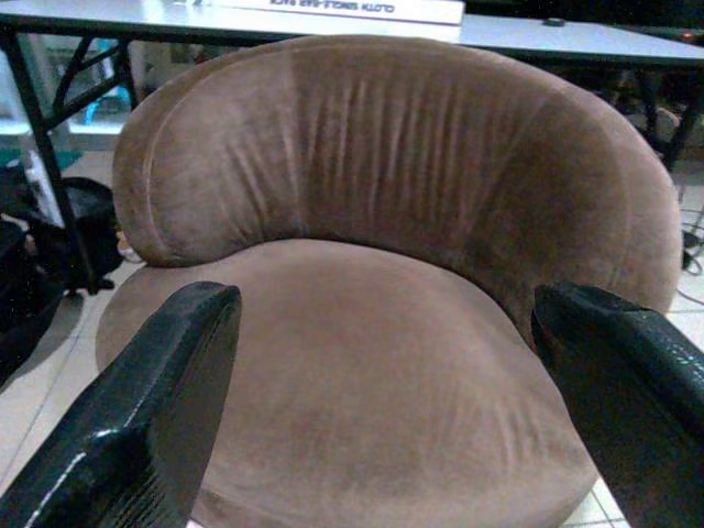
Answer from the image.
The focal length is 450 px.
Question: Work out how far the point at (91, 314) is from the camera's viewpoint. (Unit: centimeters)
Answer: 118.4

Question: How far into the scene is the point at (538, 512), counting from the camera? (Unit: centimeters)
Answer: 48.9

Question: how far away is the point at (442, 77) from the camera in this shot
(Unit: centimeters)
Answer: 76.7

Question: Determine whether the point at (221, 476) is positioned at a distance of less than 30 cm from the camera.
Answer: No

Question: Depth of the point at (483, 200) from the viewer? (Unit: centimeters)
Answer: 73.7

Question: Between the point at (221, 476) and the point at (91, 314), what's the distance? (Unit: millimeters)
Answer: 893

